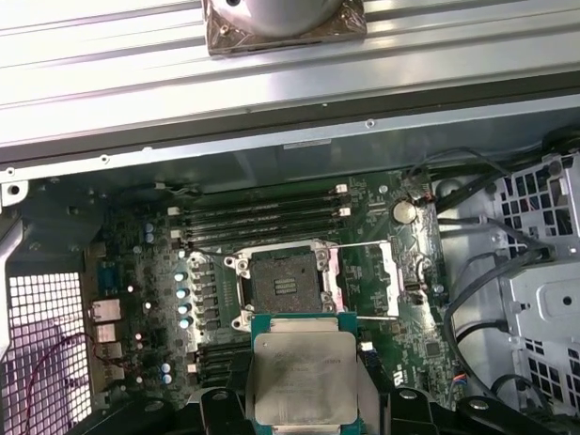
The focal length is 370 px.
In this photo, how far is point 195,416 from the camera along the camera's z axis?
0.10 metres

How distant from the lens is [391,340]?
32.6 centimetres

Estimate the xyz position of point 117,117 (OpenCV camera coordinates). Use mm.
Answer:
(-171, -99, 366)

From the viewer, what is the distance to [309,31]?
1.201 ft

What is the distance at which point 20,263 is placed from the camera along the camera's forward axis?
0.23 m

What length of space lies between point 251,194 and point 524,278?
220mm

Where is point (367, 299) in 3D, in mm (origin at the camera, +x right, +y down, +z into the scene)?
(68, 72, 329)

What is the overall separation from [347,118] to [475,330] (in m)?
0.24

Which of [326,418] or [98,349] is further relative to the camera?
[98,349]

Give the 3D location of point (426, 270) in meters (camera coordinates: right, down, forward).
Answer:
(0.121, 0.047, 0.332)

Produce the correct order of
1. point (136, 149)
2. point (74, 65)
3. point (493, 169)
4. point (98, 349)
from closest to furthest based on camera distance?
point (136, 149) < point (98, 349) < point (493, 169) < point (74, 65)

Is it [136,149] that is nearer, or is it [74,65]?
[136,149]

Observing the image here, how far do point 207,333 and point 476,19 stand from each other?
15.72 inches

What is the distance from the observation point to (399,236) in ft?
1.10

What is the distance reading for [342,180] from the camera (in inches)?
13.34

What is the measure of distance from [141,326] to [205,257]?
83 mm

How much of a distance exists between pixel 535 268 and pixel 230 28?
0.34 m

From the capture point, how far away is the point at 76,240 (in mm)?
268

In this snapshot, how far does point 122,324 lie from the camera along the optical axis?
12.34 inches

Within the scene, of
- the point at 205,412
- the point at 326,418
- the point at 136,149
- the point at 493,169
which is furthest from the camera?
the point at 493,169

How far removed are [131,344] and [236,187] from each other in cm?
16.6

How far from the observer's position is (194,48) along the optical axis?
14.90 inches

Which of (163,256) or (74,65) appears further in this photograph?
(74,65)
